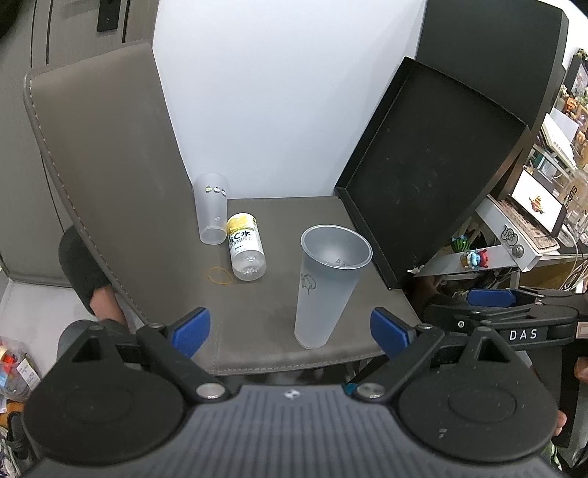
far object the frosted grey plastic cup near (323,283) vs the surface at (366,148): surface at (366,148)
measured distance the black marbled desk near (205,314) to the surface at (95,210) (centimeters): black marbled desk not visible
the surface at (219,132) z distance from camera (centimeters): 56.3
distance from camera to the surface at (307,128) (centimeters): 60.3
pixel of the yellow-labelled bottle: (244,246)
